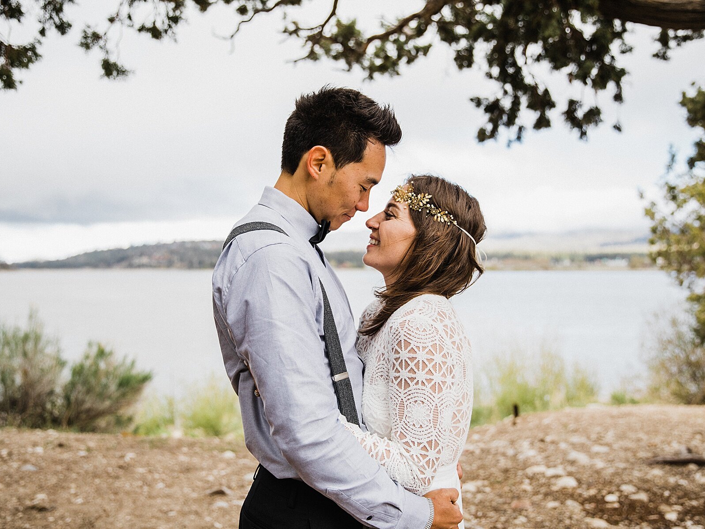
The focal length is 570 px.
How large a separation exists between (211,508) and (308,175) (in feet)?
10.8

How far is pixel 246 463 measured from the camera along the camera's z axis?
510 centimetres

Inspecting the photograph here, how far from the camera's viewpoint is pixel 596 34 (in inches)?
127

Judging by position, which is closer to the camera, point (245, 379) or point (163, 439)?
point (245, 379)

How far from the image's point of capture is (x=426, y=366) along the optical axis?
1.54 meters

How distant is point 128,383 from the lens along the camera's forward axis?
6.42m

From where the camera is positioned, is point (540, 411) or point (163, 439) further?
point (540, 411)

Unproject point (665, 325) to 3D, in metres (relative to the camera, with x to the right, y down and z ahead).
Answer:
(5.10, 0.99, 9.27)

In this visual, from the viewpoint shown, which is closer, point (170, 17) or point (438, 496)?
point (438, 496)

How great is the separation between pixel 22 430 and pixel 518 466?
456 centimetres

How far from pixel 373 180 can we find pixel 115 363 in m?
5.70

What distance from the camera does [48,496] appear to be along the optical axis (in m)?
4.03

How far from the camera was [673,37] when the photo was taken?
13.1 ft

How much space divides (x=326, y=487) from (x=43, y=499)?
11.7 ft

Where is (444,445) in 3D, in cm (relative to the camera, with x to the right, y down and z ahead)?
(25, 50, 156)

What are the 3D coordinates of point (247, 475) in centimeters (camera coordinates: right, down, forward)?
(-88, 178, 479)

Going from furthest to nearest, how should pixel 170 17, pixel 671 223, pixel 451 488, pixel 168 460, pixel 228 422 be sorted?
pixel 671 223, pixel 228 422, pixel 168 460, pixel 170 17, pixel 451 488

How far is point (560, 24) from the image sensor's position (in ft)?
10.1

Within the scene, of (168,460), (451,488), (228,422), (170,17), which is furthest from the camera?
(228,422)

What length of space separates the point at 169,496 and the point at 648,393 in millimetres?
7740

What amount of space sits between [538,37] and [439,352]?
247cm

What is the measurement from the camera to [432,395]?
153 centimetres

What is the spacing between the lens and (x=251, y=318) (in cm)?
130
